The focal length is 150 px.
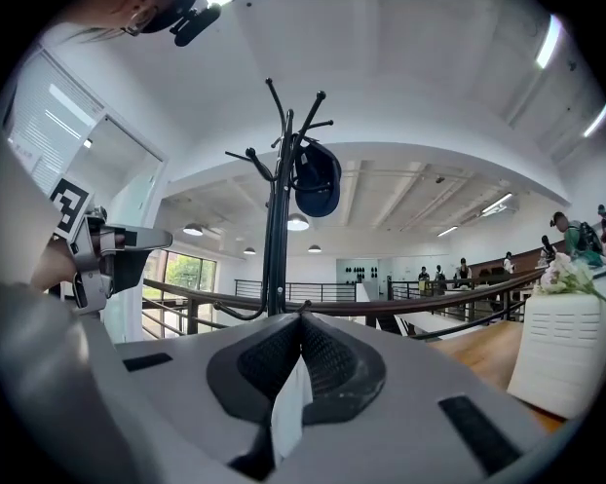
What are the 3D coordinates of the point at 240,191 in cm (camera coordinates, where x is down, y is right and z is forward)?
(-128.0, -158.7, 344.6)

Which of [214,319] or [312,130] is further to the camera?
[214,319]

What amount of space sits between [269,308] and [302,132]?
1.340ft

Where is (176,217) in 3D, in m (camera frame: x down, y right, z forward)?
(-0.706, -3.680, 3.496)

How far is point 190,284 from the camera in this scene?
478.9cm

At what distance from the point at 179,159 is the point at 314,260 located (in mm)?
5457

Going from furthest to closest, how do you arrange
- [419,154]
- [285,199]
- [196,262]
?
[196,262] > [419,154] > [285,199]

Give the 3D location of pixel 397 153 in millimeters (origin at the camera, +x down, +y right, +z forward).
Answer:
(-750, 797, 1012)

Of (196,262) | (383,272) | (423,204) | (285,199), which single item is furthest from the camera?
(383,272)

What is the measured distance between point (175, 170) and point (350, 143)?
1.969 meters

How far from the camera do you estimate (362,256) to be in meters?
5.740

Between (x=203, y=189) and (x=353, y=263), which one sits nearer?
(x=203, y=189)

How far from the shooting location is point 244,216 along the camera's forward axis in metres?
4.797

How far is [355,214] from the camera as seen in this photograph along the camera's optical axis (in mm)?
5015

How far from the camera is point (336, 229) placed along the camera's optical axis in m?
6.122

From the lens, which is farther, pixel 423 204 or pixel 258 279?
pixel 258 279

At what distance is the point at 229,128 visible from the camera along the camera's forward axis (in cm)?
143.2

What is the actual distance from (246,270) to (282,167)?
6.577 m

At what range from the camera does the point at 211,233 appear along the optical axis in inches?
155.33

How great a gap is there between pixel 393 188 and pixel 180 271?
747.6 centimetres

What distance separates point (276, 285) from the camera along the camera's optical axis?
300 mm

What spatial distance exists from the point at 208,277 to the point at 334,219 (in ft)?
18.582

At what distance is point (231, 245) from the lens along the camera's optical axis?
459.4 centimetres
